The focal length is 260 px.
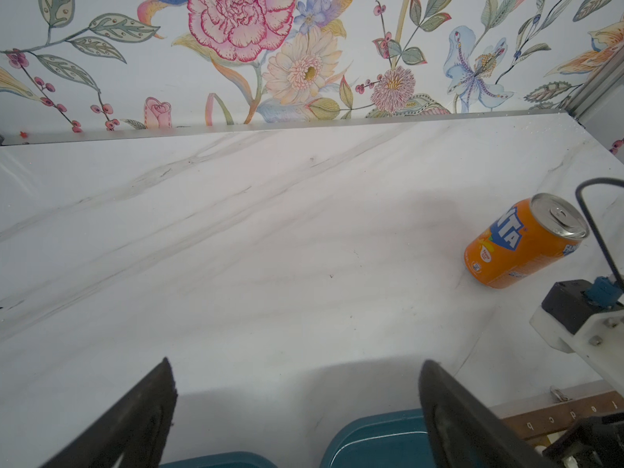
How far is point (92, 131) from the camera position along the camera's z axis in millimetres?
451

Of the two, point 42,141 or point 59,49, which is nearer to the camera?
point 59,49

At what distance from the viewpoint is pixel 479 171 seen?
1.574ft

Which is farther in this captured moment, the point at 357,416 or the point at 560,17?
the point at 560,17

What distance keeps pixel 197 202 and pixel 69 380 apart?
0.764 ft

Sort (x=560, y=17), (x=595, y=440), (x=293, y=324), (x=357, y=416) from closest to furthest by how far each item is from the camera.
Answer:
(x=595, y=440)
(x=357, y=416)
(x=293, y=324)
(x=560, y=17)

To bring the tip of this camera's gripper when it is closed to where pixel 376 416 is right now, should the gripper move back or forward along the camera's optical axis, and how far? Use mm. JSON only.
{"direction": "forward", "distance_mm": 122}

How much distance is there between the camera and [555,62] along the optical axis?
1.858 ft

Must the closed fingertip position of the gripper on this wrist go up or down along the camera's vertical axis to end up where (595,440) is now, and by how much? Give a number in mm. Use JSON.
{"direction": "down", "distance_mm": 73}

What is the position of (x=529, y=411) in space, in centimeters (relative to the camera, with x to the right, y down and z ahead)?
(21.8, 16.7, 28.2)

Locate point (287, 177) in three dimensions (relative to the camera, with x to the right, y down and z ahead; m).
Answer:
(-0.041, -0.087, 0.423)

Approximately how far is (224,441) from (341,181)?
0.347 meters

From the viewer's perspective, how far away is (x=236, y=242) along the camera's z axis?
1.159ft

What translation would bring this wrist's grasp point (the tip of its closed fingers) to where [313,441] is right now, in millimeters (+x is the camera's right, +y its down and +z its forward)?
(7, 137, 162)

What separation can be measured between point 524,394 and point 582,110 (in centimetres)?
67.5

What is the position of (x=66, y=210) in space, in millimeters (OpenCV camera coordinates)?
(-343, -30, 346)

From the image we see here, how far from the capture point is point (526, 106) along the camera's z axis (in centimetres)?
63.9

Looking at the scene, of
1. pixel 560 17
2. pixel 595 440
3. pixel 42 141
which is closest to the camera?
pixel 595 440

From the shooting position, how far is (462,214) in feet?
1.391

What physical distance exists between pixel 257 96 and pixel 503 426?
515 mm

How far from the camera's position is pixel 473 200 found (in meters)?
0.442

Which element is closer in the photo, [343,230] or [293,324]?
[293,324]

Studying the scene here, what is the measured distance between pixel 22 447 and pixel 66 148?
38.2 centimetres

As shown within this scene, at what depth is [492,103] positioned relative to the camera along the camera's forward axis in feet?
2.017

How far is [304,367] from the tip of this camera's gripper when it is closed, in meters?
0.210

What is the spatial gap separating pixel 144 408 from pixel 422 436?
0.931ft

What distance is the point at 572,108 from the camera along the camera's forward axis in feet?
2.126
